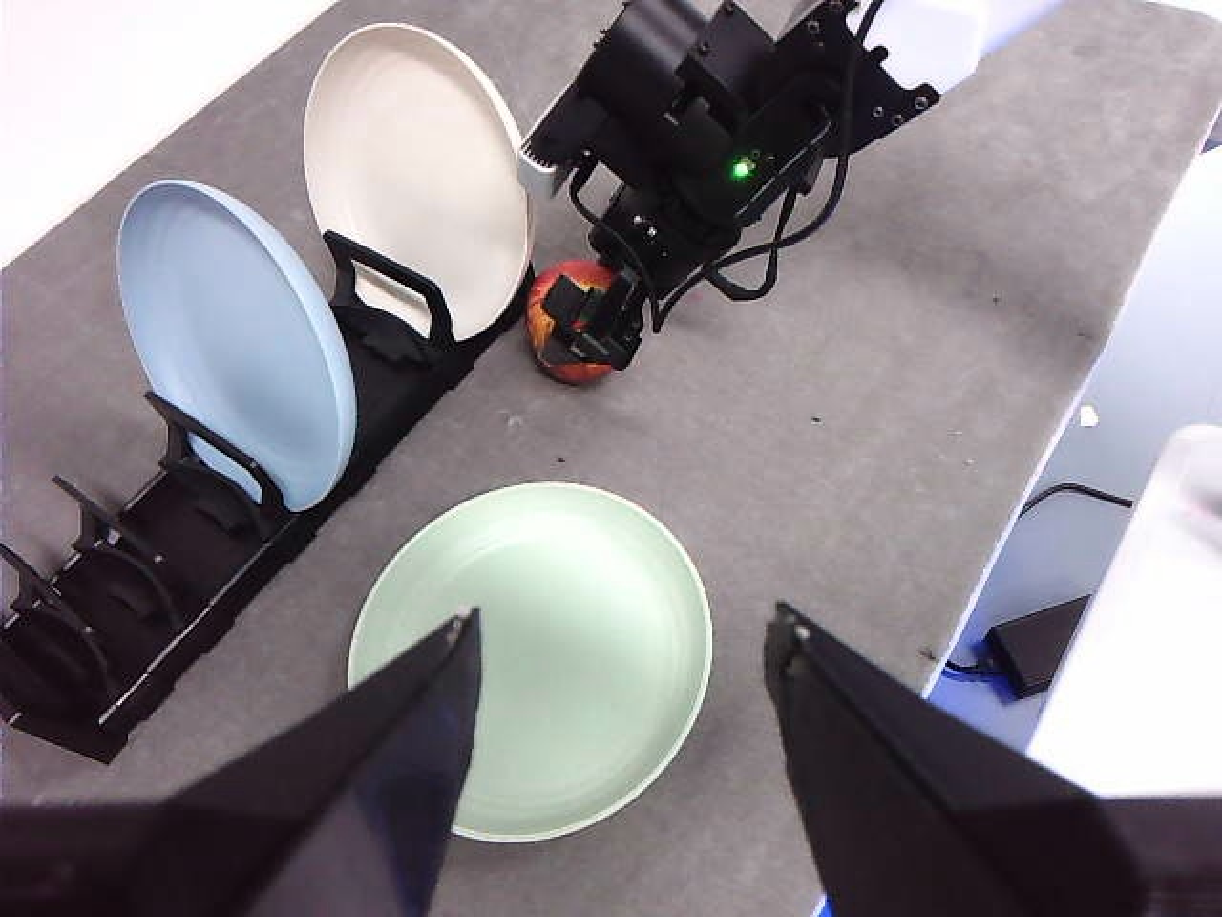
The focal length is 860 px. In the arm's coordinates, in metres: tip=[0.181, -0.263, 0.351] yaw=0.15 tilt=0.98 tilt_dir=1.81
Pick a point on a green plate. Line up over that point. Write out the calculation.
Green plate: at (535, 650)
Going straight down, the gripper lands: below the image
Gap right in the image ≈ -0.097 m
Gap up in the image ≈ 0.143 m
Image right, in the arm's axes = (cos(yaw), sin(yaw)) = (cos(0.15), sin(0.15)) = (0.989, 0.149)
Image up, in the arm's axes = (-sin(yaw), cos(yaw)) = (-0.149, 0.989)
Move = gap right × image right + gap up × image up = -0.097 × (0.989, 0.149) + 0.143 × (-0.149, 0.989) = (-0.117, 0.127) m
Goal = tip + move = (0.181, -0.263) + (-0.117, 0.127) = (0.064, -0.136) m
Distance to move = √((-0.117)² + 0.127²) = 0.173 m
Lined up already (within 0.02 m)? 0.173 ≥ 0.02, so no
